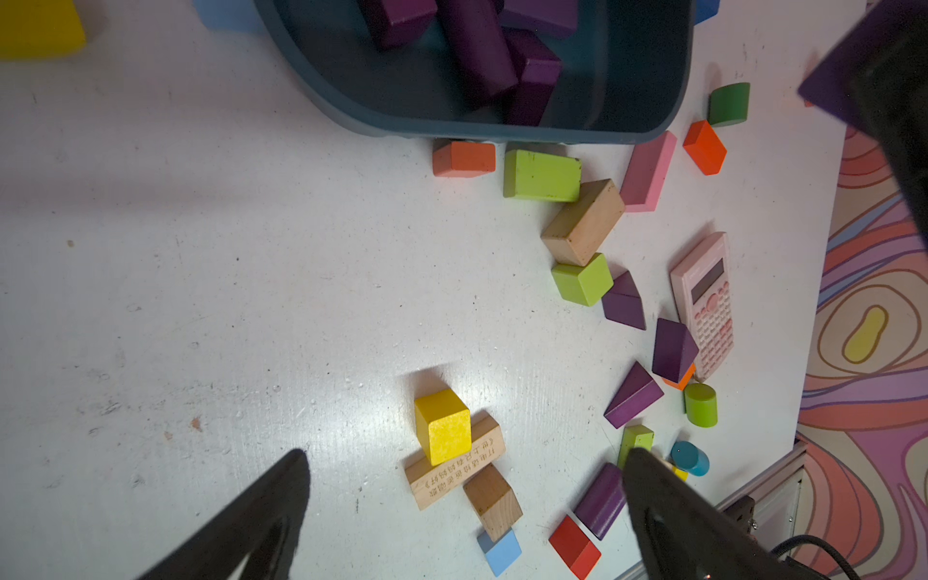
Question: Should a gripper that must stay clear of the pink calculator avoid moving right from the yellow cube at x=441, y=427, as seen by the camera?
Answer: yes

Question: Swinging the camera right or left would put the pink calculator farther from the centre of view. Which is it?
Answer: left

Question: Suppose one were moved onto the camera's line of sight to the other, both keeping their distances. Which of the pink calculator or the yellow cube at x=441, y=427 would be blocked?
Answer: the pink calculator

